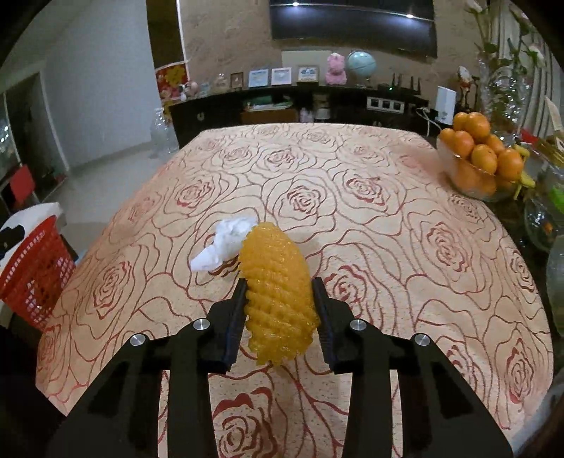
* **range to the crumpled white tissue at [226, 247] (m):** 0.196
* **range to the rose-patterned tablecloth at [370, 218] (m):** 0.244
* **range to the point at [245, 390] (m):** 0.123
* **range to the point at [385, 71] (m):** 1.156
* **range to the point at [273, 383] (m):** 0.126
